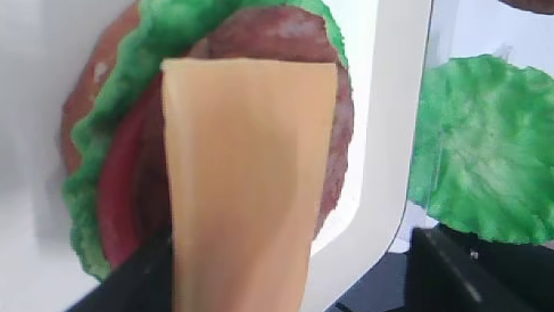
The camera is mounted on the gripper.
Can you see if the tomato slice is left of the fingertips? Yes.
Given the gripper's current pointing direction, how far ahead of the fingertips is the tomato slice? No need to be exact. 18 mm.
